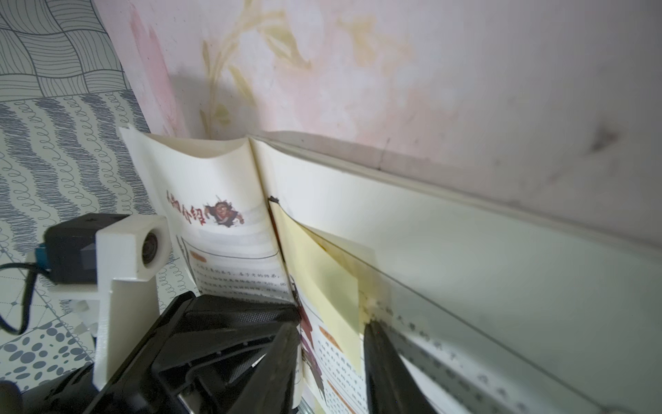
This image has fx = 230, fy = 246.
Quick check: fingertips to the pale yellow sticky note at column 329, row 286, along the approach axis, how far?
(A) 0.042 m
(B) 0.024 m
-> (B)
